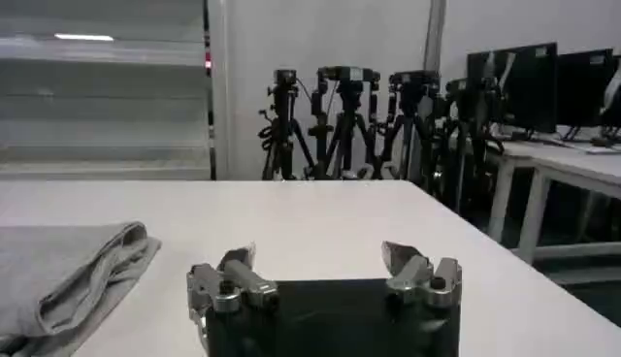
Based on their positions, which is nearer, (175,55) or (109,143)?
(175,55)

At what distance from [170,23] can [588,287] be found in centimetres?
212.3

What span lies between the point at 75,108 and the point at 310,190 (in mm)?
1168

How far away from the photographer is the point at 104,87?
1273 mm

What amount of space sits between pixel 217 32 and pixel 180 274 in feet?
4.140

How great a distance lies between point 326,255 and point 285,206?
19.1cm

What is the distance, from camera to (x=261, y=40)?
1.532 m

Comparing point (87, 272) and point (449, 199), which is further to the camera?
point (449, 199)

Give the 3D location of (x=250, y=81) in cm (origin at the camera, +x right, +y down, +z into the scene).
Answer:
(-30.8, -49.7, 155.7)

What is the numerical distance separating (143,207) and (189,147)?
2.788 ft

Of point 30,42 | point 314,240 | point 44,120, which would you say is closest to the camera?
point 314,240

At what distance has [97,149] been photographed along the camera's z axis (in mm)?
1261

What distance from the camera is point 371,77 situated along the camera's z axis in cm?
128.6

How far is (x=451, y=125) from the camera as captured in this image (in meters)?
1.366

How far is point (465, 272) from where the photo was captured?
1.248ft

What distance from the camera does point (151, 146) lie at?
134.8 centimetres

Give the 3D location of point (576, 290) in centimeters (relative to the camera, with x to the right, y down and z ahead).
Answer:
(114.8, 46.2, 138.9)

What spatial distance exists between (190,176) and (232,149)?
571mm

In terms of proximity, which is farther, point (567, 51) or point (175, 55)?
point (567, 51)

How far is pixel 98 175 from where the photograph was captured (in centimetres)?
100.4

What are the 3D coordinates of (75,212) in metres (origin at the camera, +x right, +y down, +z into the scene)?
(-0.391, 0.046, 0.519)

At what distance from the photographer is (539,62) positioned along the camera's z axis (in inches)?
50.28

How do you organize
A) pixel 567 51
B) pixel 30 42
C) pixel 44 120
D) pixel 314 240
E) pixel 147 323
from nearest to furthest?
pixel 147 323 → pixel 314 240 → pixel 30 42 → pixel 44 120 → pixel 567 51
